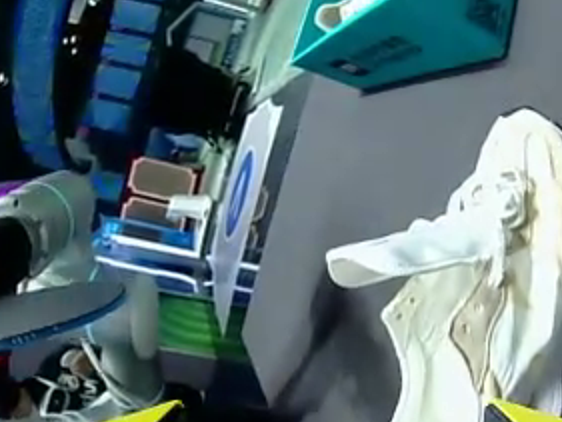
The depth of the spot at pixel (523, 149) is 25.2 centimeters.
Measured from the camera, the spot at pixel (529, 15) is 34.5 centimeters away.
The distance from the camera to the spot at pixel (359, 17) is 40.8 centimeters.
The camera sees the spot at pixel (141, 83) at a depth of 695.3 centimeters.
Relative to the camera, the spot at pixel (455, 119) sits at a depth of 43.8 centimeters.
